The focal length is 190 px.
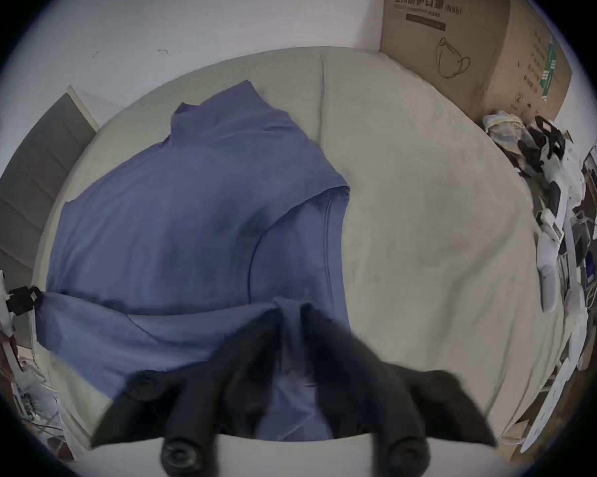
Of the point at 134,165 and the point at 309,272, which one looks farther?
the point at 134,165

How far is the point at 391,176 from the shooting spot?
0.183 metres

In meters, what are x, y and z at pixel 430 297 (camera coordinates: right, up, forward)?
(0.115, -0.051, 0.133)

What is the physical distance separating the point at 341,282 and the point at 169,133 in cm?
37.9

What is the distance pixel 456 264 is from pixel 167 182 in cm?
35.0

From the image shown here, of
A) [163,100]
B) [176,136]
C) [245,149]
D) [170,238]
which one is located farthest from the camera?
[163,100]

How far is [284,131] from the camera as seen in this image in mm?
215

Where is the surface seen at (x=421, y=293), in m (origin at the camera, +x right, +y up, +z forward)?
(0.105, -0.048, 0.135)

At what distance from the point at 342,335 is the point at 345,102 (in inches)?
12.67

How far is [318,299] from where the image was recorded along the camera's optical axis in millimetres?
138

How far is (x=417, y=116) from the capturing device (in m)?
0.236

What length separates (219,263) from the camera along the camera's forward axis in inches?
6.12

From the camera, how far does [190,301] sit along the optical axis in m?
0.143

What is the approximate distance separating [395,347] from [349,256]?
0.085 m

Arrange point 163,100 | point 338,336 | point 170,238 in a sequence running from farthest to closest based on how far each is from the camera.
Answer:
point 163,100 → point 170,238 → point 338,336

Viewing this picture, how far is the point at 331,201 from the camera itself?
0.546 ft

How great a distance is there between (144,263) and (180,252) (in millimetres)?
55

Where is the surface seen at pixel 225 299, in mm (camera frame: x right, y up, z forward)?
(-61, -51, 144)

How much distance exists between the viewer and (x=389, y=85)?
290 mm

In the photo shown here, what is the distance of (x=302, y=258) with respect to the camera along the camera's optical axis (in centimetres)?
15.1

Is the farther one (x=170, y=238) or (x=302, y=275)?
(x=170, y=238)

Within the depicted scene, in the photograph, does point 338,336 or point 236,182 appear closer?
point 338,336

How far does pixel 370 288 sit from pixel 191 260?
159 mm
